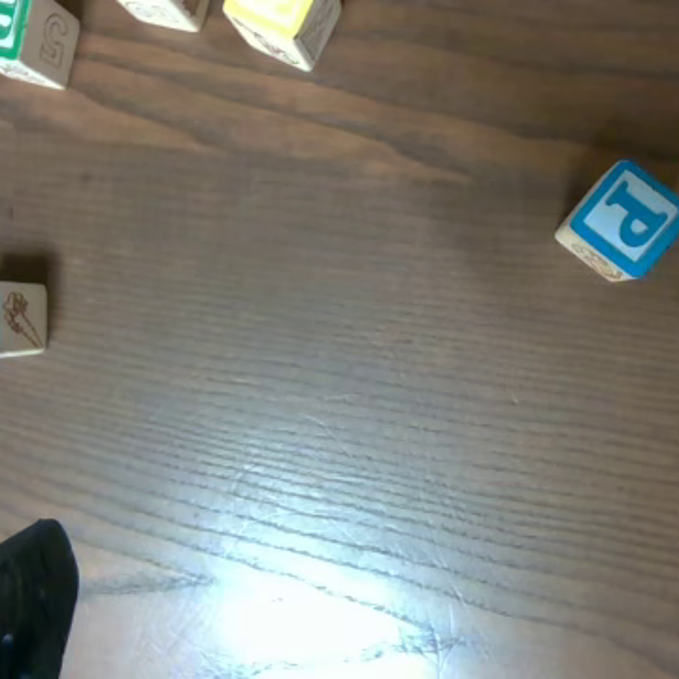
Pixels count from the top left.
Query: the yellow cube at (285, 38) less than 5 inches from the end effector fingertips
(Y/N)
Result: N
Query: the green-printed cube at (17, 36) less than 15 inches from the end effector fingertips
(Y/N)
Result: Y
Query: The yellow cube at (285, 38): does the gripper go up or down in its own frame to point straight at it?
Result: up
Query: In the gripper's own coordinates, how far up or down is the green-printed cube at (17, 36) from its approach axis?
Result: up: 3.1 inches
